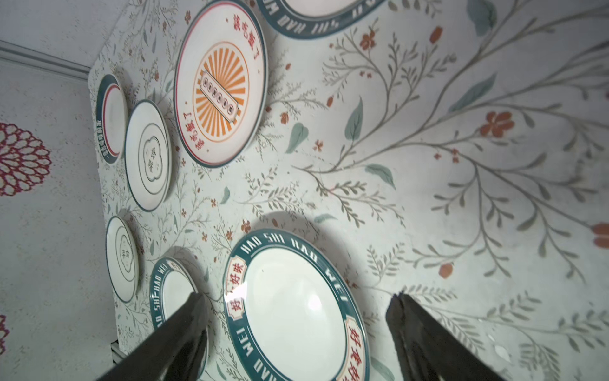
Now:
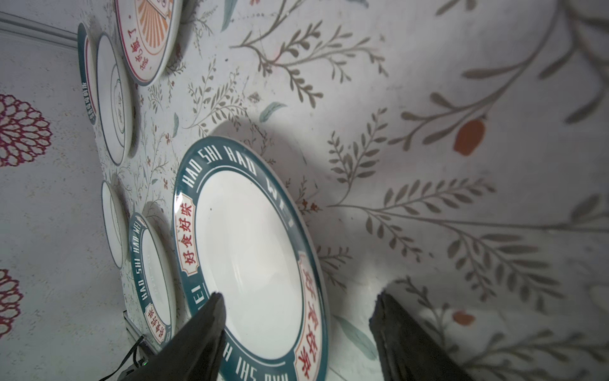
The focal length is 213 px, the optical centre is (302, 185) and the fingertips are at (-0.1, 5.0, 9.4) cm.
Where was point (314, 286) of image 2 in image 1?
[360, 339]
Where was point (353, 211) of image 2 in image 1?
[381, 293]
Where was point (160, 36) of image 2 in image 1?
[220, 131]
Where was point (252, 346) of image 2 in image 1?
[296, 377]
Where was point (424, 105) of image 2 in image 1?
[424, 248]
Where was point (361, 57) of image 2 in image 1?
[390, 212]
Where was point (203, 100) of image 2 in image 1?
[260, 189]
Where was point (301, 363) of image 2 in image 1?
out of view
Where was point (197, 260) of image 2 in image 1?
[243, 307]
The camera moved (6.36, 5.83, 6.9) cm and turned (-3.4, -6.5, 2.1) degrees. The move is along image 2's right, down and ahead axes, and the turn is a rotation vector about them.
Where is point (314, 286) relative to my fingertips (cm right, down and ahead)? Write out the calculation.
Same point in image 1: (360, 339)
Lens distortion: small
With the camera's turn undone = (360, 339) rotated by (3.4, 6.5, -2.1) degrees = (389, 323)
Shift in x = 389 - 314 = 75 px
Pixels from centre = 389 - 302 = 87 px
Depth = (focal length × move right - pixels from centre × move ahead) / shift = (213 × 6.36 - 87 × 6.9) / 75 = (1354.68 - 600.3) / 75 = 754.38 / 75 = 10.1 cm
Right of the camera ≈ 0.5 cm
Down from the camera ≈ 4.4 cm
Offset = (right, down, depth) - fingertips = (0.5, 4.4, 10.1) - (-0.1, 5.0, 9.4) = (0.6, -0.6, 0.7) cm
If I closed now, would that point be between the fingertips? maybe
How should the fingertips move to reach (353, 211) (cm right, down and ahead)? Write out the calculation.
Same point in image 1: (381, 293)
Lens distortion: small, but non-square pixels can throw off triangulation
Depth ≈ 10.1 cm
Right of the camera = (x - centre x) × depth / focal length = (353 - 302) × 10.1 / 213 = 2.4 cm
Down from the camera = (y - centre y) × depth / focal length = (211 - 185) × 10.1 / 213 = 1.2 cm
Offset = (right, down, depth) - fingertips = (2.4, 1.2, 10.1) - (-0.1, 5.0, 9.4) = (2.5, -3.8, 0.7) cm
If I closed now, would that point be between the fingertips? no
